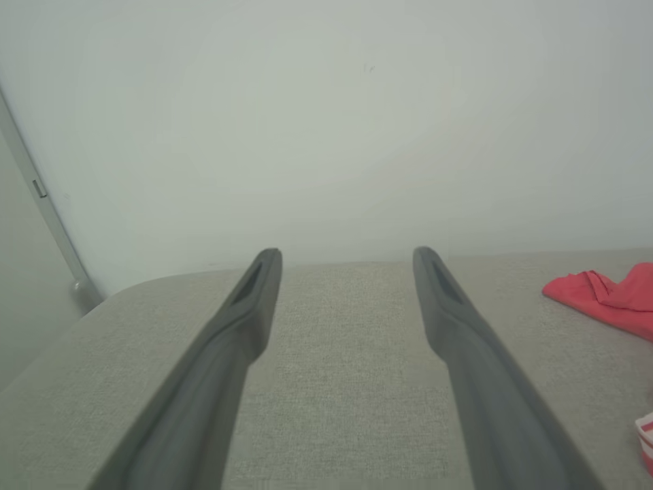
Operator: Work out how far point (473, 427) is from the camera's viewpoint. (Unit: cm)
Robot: around 6.0 cm
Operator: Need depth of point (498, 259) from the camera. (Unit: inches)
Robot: around 17.0 in
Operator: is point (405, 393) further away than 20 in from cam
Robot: no
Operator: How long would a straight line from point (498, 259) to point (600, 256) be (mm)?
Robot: around 135 mm
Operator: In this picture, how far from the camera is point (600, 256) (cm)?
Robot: around 40.3 cm
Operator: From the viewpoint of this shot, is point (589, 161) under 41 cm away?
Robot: no
